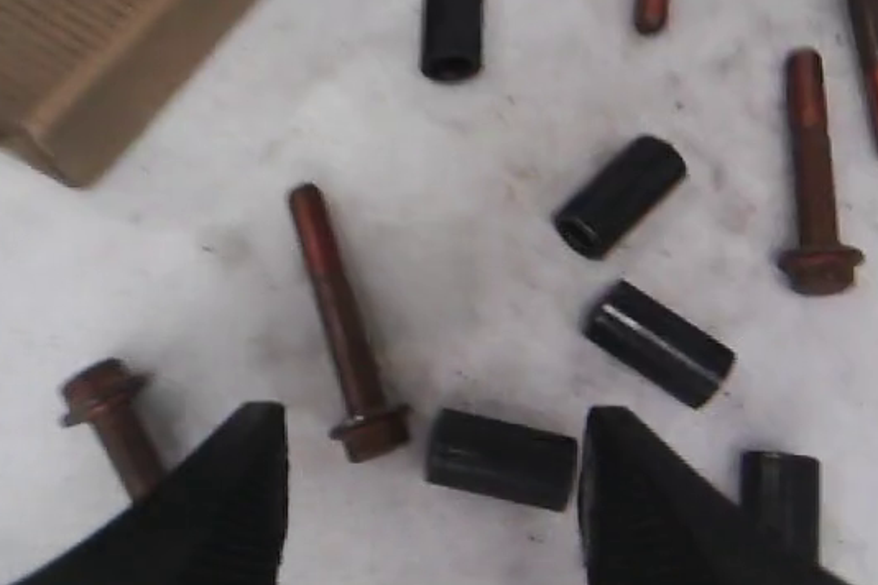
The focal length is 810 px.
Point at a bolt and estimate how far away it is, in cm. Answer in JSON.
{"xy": [341, 316], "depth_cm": 20.1}
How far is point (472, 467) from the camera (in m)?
0.187
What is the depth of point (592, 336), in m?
0.203
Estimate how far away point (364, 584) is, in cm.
19.2
